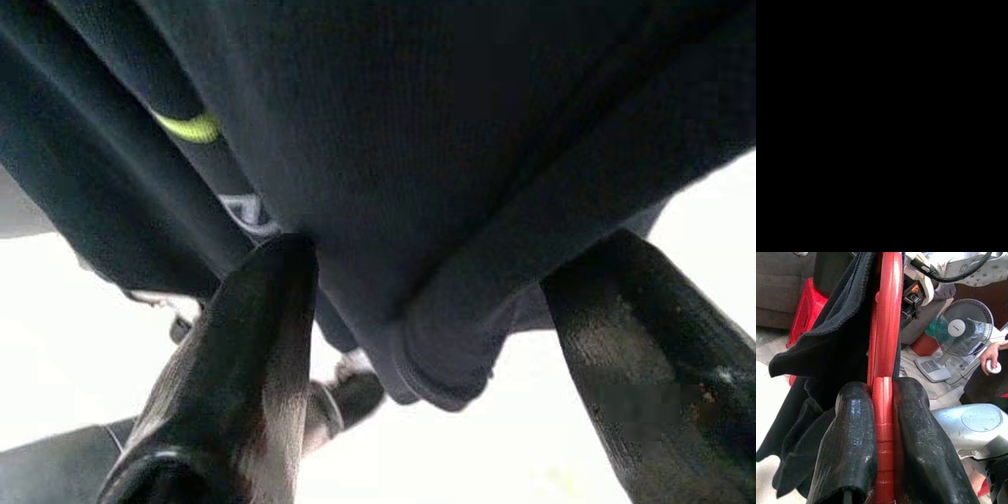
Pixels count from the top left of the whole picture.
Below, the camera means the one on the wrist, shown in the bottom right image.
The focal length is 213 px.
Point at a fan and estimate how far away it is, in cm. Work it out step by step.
Pixel: (957, 330)
Endpoints: (921, 371), (986, 306)
Apparent size = √((986 - 921)² + (371 - 306)²) = 92 px
Actual size ≈ 59.1 cm
Depth = focal length × actual size / apparent size = 213 × 59.1 / 92 = 136.8 cm
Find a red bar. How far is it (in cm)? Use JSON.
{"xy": [885, 320], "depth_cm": 8.5}
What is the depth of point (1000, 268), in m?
0.302
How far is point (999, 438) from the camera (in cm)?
29.0
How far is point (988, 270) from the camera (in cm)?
30.5
